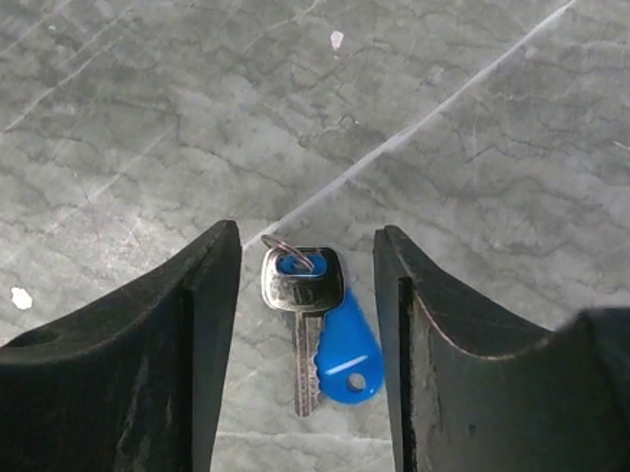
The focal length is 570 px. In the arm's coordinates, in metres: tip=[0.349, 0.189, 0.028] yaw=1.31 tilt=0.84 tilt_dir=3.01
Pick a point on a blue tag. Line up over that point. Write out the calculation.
Blue tag: at (348, 360)
Going straight down, the gripper lands at: (327, 219)
Error right in the image ~ 0.007 m
Error up in the image ~ -0.042 m
Image right, in the arm's axes = (cos(yaw), sin(yaw)) = (cos(1.31), sin(1.31)) = (0.258, 0.966)
Image up, in the arm's axes = (-sin(yaw), cos(yaw)) = (-0.966, 0.258)
Move = error right * image right + error up * image up = 0.007 * (0.258, 0.966) + (-0.042) * (-0.966, 0.258) = (0.042, -0.004) m
Target = tip + move = (0.349, 0.189) + (0.042, -0.004) = (0.391, 0.185) m
Length of the move = sqrt(0.042**2 + (-0.004)**2) = 0.042 m
Lined up already (within 0.02 m)? 0.042 >= 0.02, so no
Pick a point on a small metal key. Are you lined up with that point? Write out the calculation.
Small metal key: at (299, 278)
Going straight down, the gripper lands at: (327, 219)
Error right in the image ~ -0.008 m
Error up in the image ~ -0.017 m
Image right, in the arm's axes = (cos(yaw), sin(yaw)) = (cos(1.31), sin(1.31)) = (0.258, 0.966)
Image up, in the arm's axes = (-sin(yaw), cos(yaw)) = (-0.966, 0.258)
Move = error right * image right + error up * image up = -0.008 * (0.258, 0.966) + (-0.017) * (-0.966, 0.258) = (0.014, -0.012) m
Target = tip + move = (0.349, 0.189) + (0.014, -0.012) = (0.363, 0.177) m
Length of the move = sqrt(0.014**2 + (-0.012)**2) = 0.018 m
Lined up (within 0.02 m)? 0.018 < 0.02, so yes
